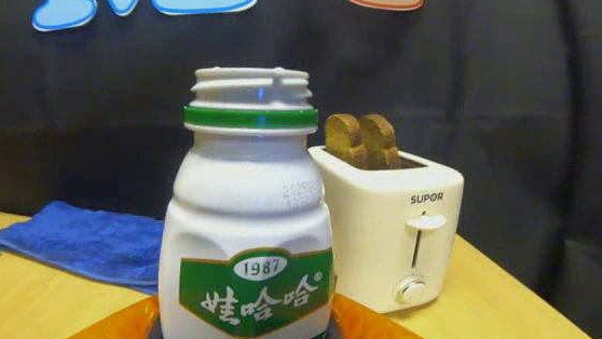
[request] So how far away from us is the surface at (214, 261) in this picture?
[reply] About 0.09m.
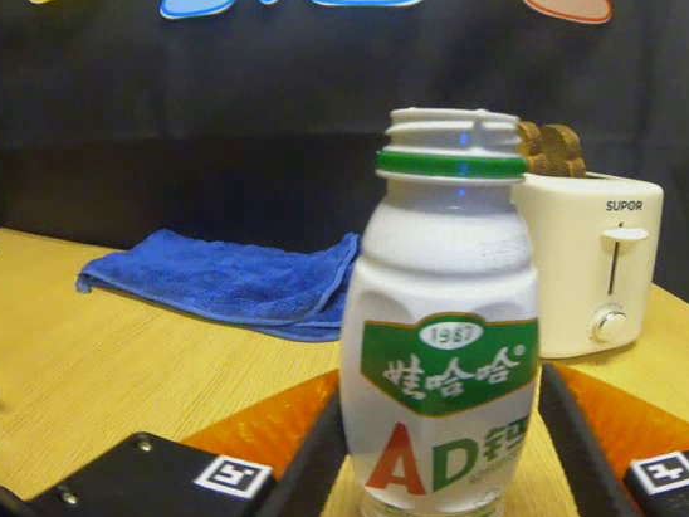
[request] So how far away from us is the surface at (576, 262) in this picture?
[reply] About 0.25m.
